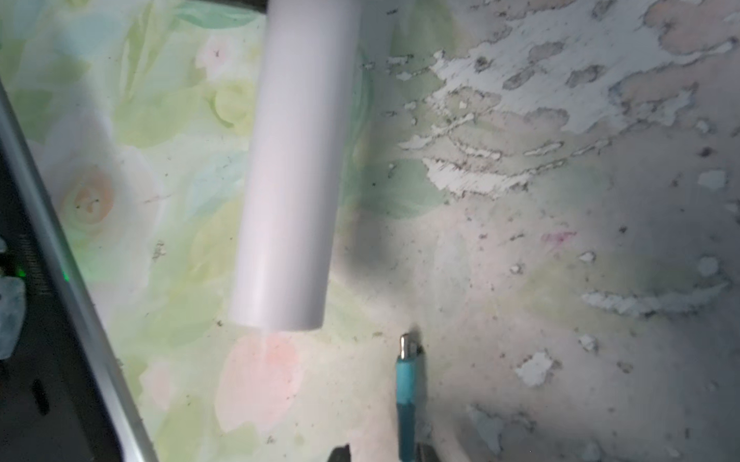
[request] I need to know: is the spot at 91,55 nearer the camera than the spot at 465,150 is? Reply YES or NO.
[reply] NO
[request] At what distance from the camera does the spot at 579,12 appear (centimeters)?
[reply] It's roughly 13.1cm from the lens.
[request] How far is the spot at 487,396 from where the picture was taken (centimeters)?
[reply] I'd estimate 11.4cm.
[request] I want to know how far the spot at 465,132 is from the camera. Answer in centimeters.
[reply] Its depth is about 13.3cm.
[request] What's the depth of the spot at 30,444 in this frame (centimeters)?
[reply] Around 14.5cm.
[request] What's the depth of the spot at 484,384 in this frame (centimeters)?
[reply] 11.5cm, roughly.
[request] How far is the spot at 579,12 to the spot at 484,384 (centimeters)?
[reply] The distance is about 12.7cm.
